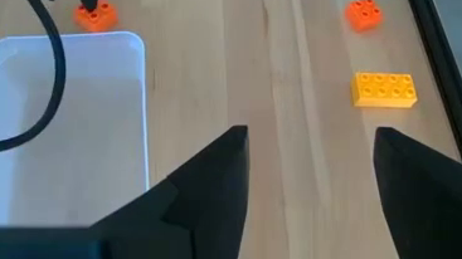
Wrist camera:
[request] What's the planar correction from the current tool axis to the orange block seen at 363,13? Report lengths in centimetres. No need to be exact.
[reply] right by 10, down by 4
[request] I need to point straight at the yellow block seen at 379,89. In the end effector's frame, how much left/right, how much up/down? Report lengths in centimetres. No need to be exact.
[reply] right by 10, down by 10
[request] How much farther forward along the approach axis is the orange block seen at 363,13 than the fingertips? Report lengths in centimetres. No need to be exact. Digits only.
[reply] 40
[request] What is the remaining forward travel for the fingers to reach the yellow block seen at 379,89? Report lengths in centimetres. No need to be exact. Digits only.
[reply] 31
